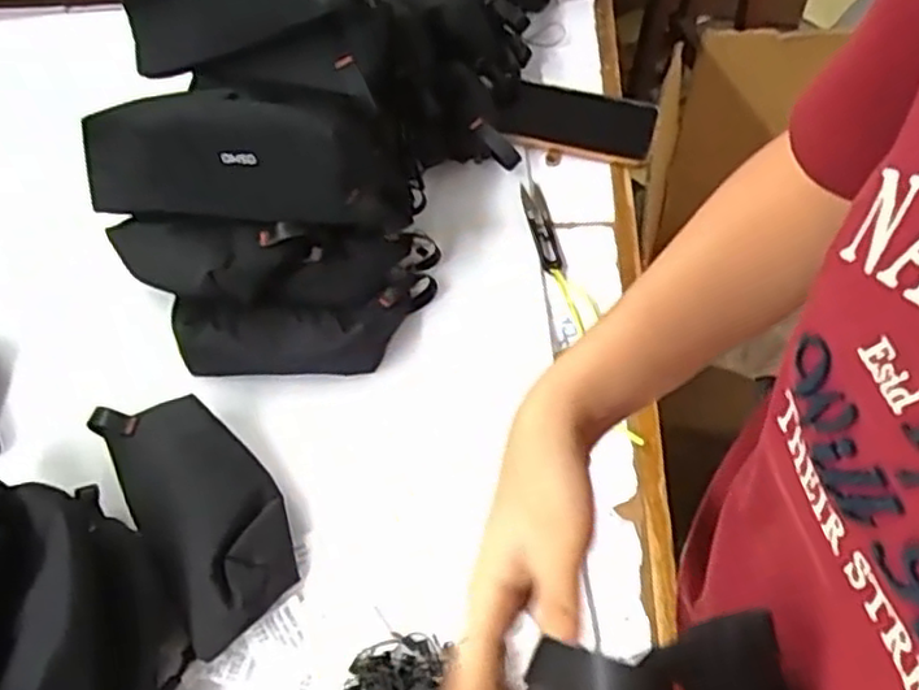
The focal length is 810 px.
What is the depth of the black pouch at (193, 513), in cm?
58.8
